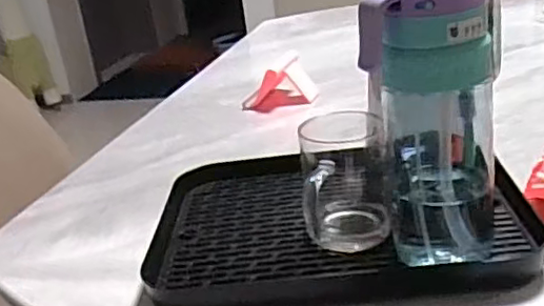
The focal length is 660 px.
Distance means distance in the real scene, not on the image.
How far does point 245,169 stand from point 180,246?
0.150 meters

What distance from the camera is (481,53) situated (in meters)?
0.423

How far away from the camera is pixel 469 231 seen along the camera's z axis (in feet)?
1.651

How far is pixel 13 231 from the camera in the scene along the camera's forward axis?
0.671 m

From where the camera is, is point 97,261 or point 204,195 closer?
point 97,261

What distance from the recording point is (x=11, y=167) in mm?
1311

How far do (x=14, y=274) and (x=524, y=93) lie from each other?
63.2cm

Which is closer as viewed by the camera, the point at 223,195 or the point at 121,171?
the point at 223,195

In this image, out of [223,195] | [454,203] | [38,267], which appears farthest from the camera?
[223,195]

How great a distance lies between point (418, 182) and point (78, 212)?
38.3 centimetres

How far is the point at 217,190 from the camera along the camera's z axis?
26.53 inches

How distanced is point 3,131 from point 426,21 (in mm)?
1081

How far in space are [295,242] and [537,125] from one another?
34.0 cm

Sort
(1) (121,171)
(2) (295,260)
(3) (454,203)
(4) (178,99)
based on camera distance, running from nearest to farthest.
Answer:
(3) (454,203) < (2) (295,260) < (1) (121,171) < (4) (178,99)

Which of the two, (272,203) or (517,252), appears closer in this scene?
(517,252)

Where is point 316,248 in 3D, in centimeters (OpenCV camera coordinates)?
(3.7, 8.0, 54.8)

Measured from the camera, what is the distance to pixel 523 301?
1.546 ft

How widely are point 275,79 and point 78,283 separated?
44.7cm

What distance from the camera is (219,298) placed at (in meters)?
0.506

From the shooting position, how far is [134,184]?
2.482 ft

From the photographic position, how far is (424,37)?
0.415 metres

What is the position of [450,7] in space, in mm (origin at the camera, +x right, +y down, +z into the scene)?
(111, -90, 407)

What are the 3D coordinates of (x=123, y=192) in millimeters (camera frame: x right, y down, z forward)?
(-167, 45, 739)
